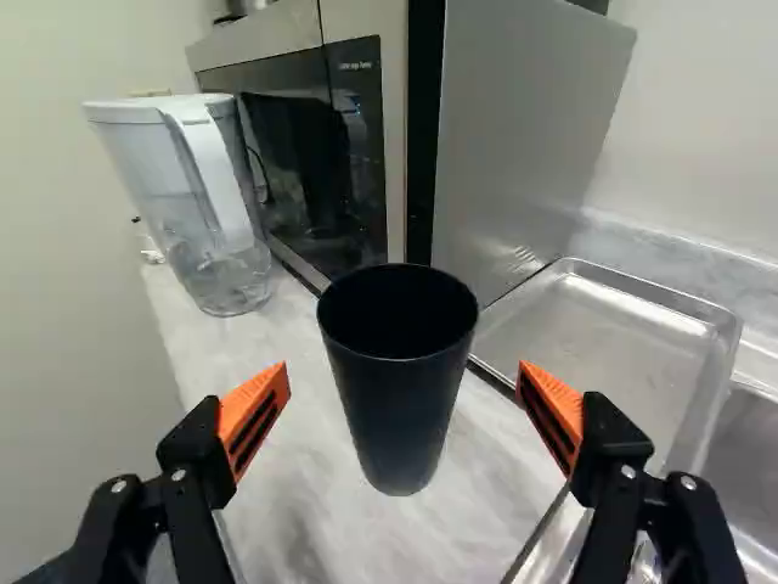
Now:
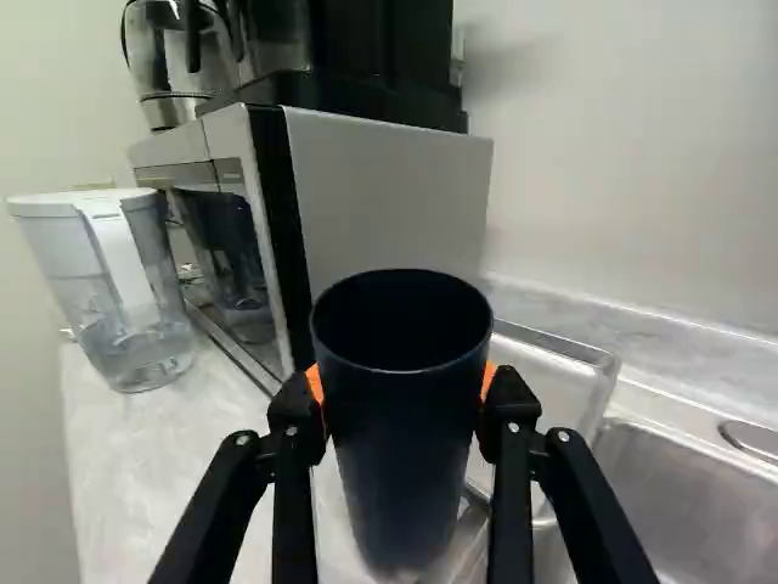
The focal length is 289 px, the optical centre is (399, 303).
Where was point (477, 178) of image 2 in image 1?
[610, 83]
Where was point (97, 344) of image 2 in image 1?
[186, 267]
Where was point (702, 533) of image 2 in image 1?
out of view
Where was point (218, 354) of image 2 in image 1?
[294, 284]
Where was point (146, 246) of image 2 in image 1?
[230, 162]
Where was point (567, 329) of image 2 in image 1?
[676, 279]
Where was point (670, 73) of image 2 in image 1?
out of view
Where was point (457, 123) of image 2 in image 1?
[597, 3]
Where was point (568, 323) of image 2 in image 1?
[680, 273]
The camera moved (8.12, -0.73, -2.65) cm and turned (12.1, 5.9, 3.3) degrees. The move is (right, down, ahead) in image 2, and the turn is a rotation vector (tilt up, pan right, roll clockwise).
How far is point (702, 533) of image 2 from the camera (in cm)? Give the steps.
Match in image 1: out of view, so can't triangulate
Depth by eye: about 31.0 cm
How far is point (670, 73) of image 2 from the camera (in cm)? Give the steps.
Match in image 1: out of view, so can't triangulate
Depth by eye: about 33.2 cm
